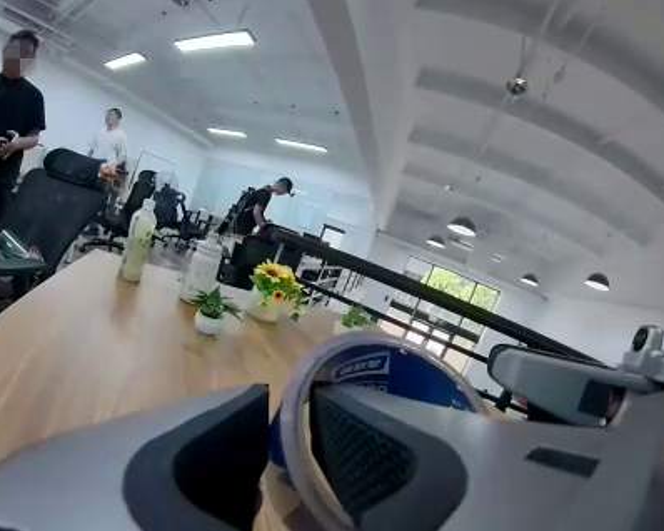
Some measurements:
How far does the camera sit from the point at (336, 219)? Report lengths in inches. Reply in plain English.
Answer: The point at (336, 219) appears at a camera distance of 223.6 inches.
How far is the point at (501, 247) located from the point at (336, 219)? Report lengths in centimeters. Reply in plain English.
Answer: The distance from the point at (501, 247) to the point at (336, 219) is 415.8 centimeters.
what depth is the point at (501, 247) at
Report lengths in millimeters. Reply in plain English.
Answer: In this image, the depth of the point at (501, 247) is roughly 5839 millimeters.
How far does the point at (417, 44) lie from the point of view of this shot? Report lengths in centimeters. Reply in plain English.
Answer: The distance between the lens and the point at (417, 44) is 241.7 centimeters.
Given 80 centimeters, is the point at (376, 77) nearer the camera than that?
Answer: Nope.
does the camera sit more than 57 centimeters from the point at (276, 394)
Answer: Nope.
